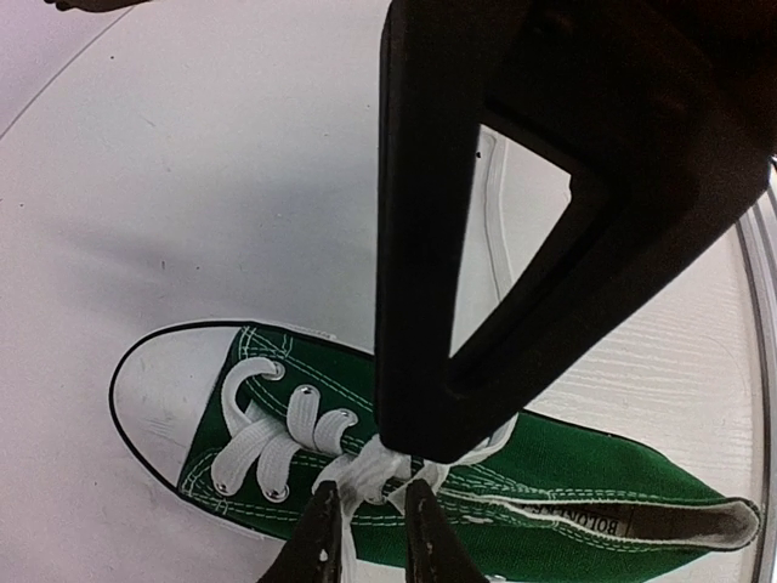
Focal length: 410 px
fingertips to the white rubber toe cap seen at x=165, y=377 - 10 centimetres
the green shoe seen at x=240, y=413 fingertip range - 6 centimetres
